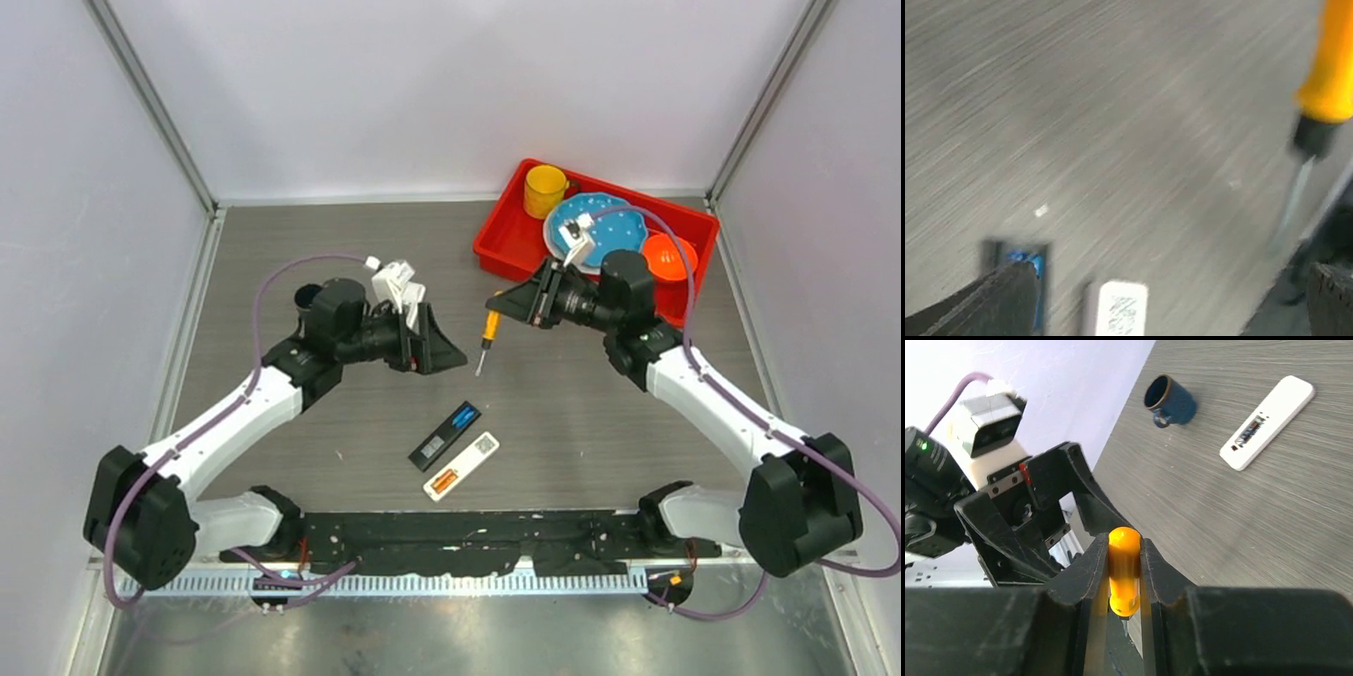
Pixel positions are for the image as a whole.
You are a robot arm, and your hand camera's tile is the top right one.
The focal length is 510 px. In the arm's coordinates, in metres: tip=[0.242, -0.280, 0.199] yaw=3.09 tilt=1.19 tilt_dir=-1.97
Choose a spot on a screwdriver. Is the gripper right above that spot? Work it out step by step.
Screwdriver: at (1349, 23)
Going straight down, the gripper lands at: (959, 288)
Offset right in the picture ≈ 0.019 m
Offset up in the picture ≈ 0.063 m
Picture right, in the arm's axes = (cos(yaw), sin(yaw)) = (cos(3.09), sin(3.09)) = (-0.999, 0.052)
Picture up, in the arm's axes = (-sin(yaw), cos(yaw)) = (-0.052, -0.999)
Move = offset right × picture right + offset up × picture up = 0.019 × (-0.999, 0.052) + 0.063 × (-0.052, -0.999) = (-0.022, -0.062) m
Goal = tip + move = (0.242, -0.280) + (-0.022, -0.062) = (0.220, -0.342) m
Distance to move = √((-0.022)² + (-0.062)²) = 0.066 m
Lined up (within 0.02 m)? 0.066 ≥ 0.02, so no
